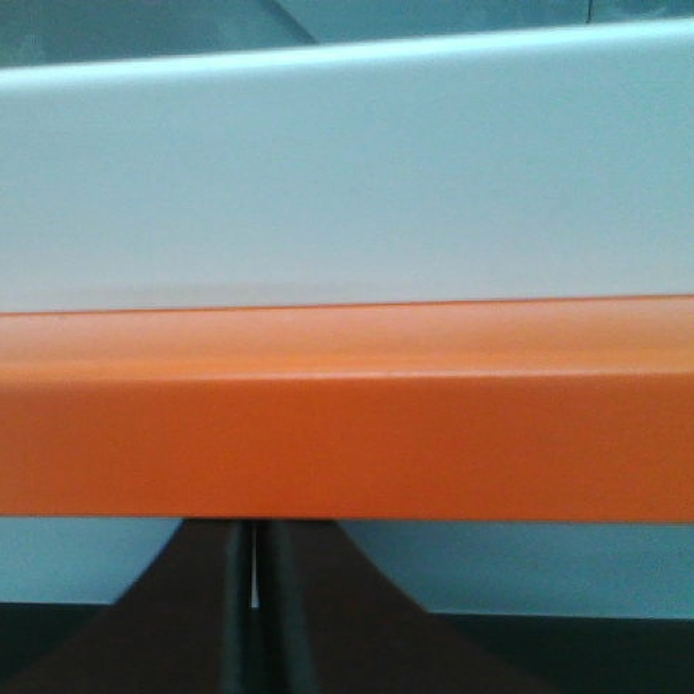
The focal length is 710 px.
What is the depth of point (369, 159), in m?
0.098
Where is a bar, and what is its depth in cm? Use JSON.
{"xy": [249, 420], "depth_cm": 8.7}
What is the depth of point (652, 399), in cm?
8.2
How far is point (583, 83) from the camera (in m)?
0.092
